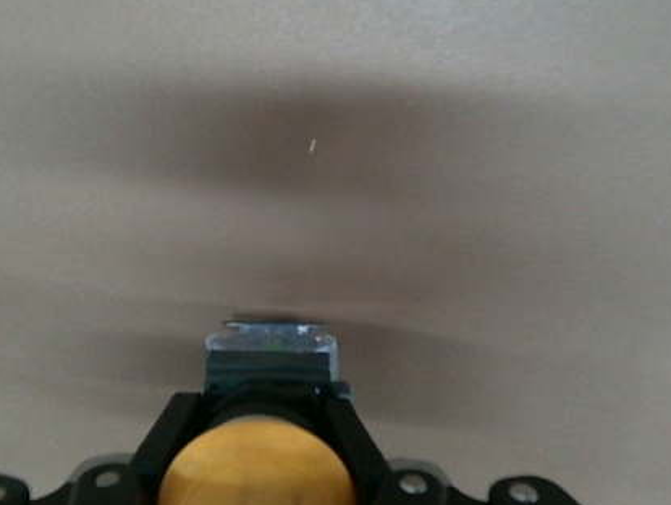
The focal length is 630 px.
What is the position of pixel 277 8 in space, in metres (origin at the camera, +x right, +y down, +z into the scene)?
(-0.017, -0.070, 0.175)

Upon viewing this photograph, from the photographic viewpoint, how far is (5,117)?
186 mm

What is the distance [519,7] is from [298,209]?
3.40 inches

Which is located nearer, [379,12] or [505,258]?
[379,12]

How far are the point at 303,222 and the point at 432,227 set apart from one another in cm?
4.0

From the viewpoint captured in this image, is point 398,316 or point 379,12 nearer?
point 379,12

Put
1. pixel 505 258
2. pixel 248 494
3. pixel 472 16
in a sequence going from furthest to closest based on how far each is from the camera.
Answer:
pixel 505 258 → pixel 472 16 → pixel 248 494

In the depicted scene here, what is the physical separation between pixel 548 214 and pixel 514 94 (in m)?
0.04

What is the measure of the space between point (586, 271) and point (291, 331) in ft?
0.30

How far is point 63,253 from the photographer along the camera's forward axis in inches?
7.83

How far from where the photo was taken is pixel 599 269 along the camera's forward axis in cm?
19.5

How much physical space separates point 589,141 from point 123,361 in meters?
0.16

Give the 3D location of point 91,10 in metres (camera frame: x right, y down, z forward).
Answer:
(-0.072, -0.071, 0.176)

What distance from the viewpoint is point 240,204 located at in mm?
192

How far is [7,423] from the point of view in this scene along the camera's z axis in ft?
0.72

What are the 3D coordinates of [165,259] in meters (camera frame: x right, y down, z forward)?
(-0.054, 0.002, 0.199)

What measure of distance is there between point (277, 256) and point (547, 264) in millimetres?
83

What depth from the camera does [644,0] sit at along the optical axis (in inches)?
6.75

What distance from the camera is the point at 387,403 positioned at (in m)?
0.21

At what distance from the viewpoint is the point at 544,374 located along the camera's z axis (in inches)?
8.11

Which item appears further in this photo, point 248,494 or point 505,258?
point 505,258

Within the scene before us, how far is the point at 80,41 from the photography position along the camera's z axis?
0.18 m

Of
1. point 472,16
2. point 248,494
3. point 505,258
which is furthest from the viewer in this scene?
point 505,258
